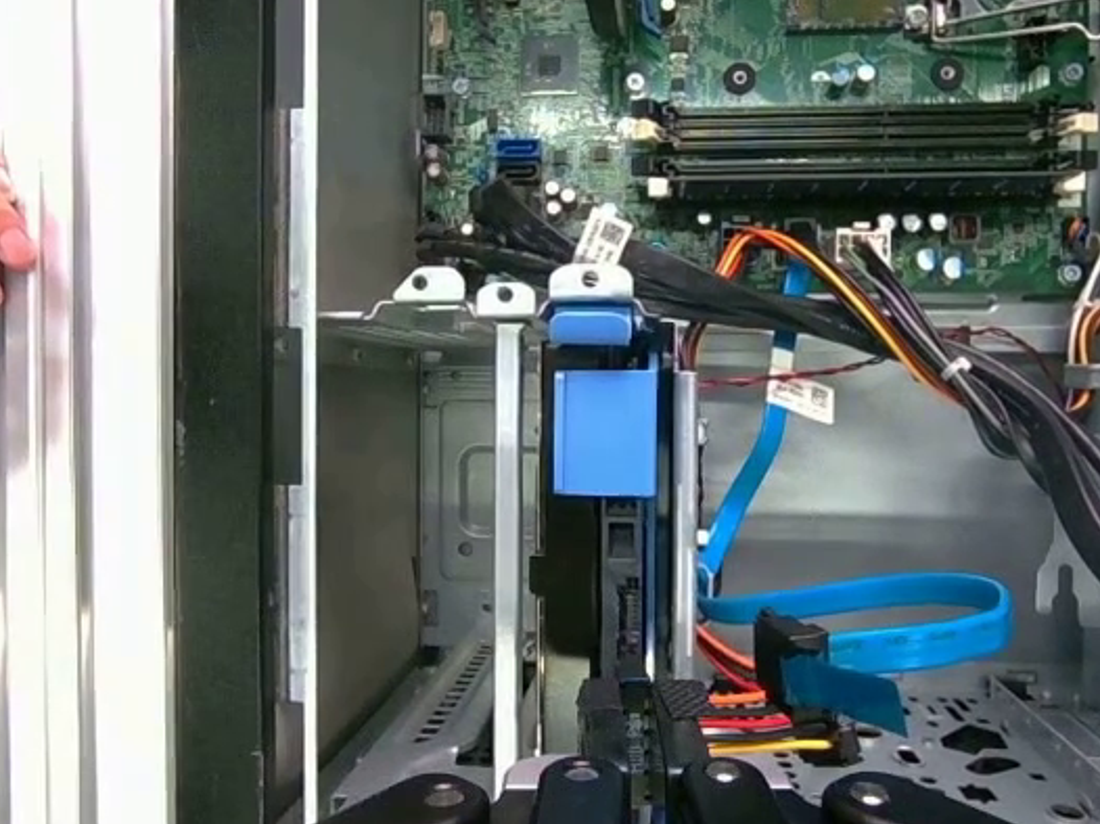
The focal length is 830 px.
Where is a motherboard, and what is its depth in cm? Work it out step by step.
Position in the image: (707, 63)
Edge pixels: (423, 92), (1088, 92)
Apparent size = 1088 - 423 = 665 px
Real size ≈ 24.5 cm
Depth = focal length * real size / apparent size = 830 * 24.5 / 665 = 30.6 cm
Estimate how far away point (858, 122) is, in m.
0.298
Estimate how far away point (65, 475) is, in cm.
35.5
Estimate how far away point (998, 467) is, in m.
0.320
